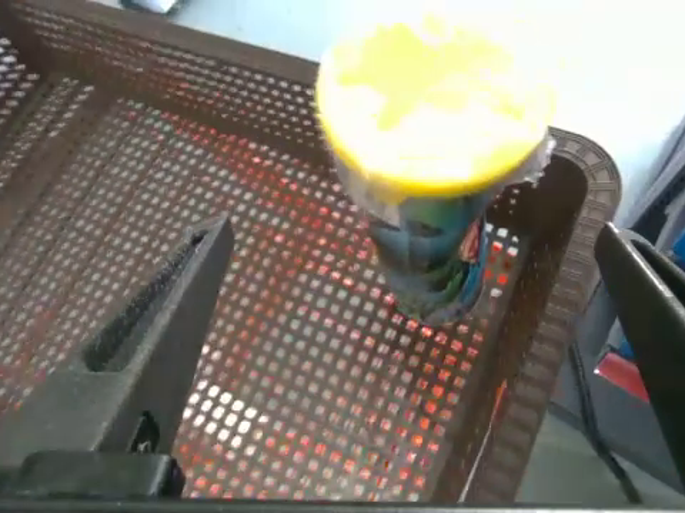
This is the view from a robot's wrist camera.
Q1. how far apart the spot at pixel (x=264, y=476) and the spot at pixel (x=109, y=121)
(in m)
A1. ~0.334 meters

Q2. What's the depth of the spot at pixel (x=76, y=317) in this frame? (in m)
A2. ~0.384 meters

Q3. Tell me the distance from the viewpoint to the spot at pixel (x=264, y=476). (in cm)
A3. ~32.1 centimeters

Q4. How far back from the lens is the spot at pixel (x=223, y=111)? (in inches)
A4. ~15.3 inches

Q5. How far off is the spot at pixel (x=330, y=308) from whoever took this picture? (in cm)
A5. ~34.9 centimeters

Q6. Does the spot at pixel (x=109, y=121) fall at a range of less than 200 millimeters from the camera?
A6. no

